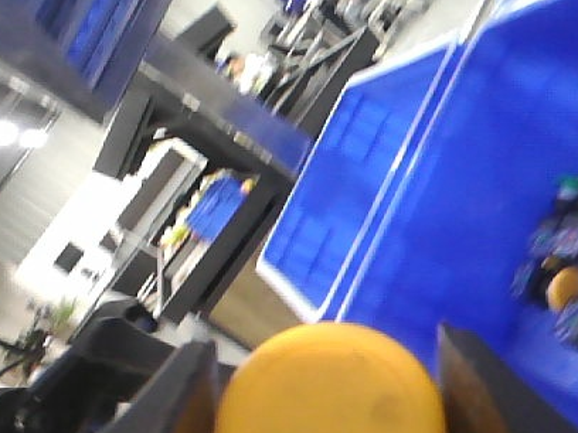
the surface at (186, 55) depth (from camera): 1054 mm
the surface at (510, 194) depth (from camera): 642 mm
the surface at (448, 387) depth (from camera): 116 mm
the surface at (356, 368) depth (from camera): 112 mm
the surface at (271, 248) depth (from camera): 1062 mm
